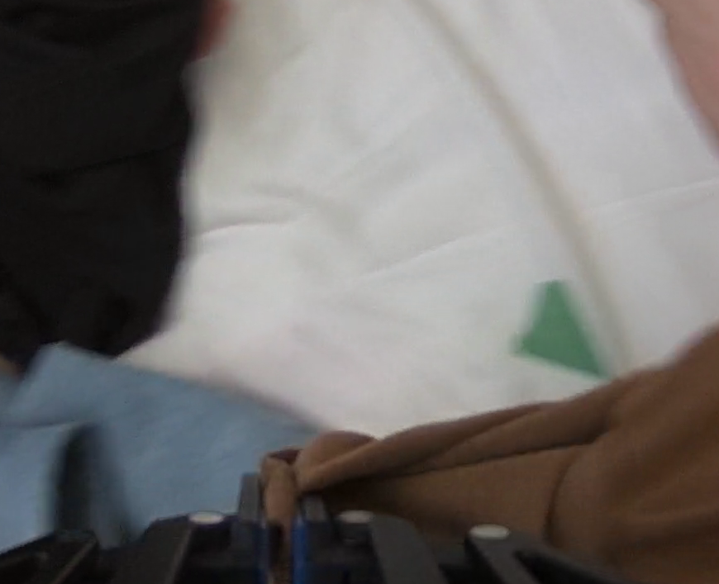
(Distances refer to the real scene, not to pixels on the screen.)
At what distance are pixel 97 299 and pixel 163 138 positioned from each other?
0.09 m

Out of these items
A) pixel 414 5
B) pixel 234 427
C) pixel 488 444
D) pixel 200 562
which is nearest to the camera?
pixel 200 562

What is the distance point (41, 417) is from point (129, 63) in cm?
17.0

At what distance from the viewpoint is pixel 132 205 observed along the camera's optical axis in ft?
0.89

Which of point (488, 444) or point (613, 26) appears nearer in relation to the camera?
point (488, 444)

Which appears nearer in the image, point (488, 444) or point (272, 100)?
point (488, 444)

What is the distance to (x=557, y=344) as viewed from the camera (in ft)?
0.80

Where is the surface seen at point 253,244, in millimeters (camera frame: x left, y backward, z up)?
(49, -280, 22)

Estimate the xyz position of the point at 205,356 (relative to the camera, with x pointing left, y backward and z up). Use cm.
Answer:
(7.3, -28.2, -3.0)

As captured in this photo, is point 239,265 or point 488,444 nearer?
point 488,444

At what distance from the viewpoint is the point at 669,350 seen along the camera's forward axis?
22.9 centimetres

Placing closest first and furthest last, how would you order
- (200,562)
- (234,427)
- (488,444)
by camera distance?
(200,562)
(488,444)
(234,427)

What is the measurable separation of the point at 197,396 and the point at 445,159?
0.490 ft

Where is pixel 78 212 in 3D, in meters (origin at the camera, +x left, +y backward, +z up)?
(0.131, -0.267, 0.039)

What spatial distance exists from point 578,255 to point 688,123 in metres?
0.08

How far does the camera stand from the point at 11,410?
10.45 inches

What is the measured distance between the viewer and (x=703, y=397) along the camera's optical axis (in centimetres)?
15.9

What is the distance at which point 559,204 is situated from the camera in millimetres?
251

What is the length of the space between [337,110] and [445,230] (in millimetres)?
78

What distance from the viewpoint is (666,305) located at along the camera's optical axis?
0.761ft

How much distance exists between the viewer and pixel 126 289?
281mm

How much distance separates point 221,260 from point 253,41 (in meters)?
0.11

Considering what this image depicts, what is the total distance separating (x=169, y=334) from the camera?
291 mm
